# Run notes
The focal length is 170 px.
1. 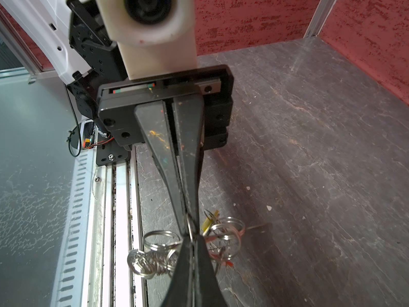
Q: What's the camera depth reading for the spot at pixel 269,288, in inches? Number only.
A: 10.7
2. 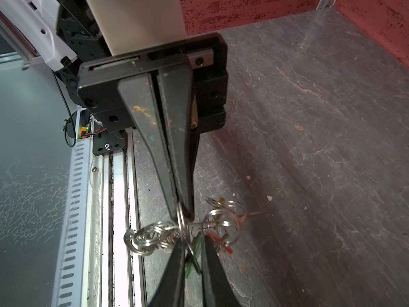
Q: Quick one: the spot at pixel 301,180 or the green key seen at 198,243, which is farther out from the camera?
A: spot at pixel 301,180
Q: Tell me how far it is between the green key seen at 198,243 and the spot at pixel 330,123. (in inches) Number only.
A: 16.6
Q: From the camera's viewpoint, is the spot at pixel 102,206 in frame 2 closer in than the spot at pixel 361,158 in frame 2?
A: Yep
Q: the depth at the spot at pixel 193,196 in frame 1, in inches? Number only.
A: 4.0
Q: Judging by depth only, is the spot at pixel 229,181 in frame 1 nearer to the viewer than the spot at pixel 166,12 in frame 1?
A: Nope
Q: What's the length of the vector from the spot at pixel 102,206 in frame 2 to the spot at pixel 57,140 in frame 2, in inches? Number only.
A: 7.8
